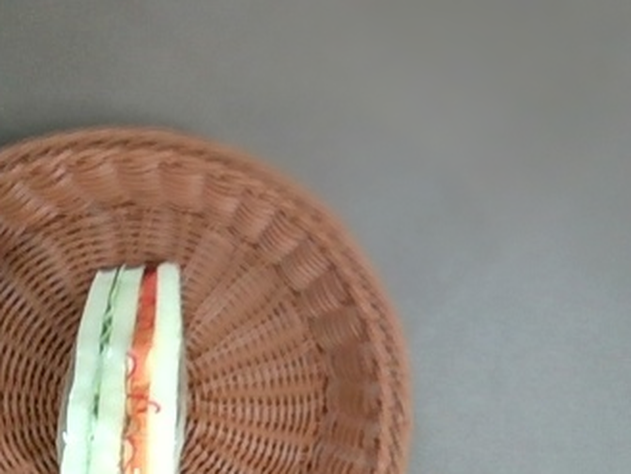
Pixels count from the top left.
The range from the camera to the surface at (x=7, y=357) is 15.4 inches.
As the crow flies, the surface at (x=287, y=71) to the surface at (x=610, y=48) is 7.3 inches.
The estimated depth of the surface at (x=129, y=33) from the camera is 16.1 inches.
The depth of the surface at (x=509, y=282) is 17.7 inches.
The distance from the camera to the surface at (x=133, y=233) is 15.7 inches.
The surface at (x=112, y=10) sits 16.0 inches from the camera.
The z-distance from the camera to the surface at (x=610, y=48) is 17.9 inches.
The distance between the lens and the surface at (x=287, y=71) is 16.7 inches.
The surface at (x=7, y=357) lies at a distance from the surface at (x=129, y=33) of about 7.5 inches.
